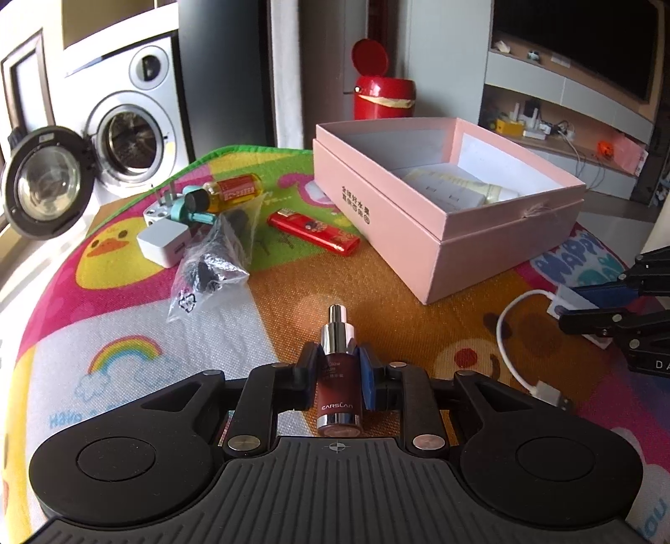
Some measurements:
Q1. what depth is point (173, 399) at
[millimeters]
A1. Roughly 75 millimeters from the viewpoint.

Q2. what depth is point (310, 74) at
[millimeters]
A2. Roughly 1147 millimeters from the viewpoint.

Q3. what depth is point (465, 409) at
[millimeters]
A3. Roughly 78 millimeters from the viewpoint.

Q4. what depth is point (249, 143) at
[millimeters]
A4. Roughly 1133 millimeters from the viewpoint.

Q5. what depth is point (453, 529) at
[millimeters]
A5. Roughly 35 millimeters from the viewpoint.

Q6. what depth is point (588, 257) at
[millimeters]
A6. Roughly 243 millimeters from the viewpoint.

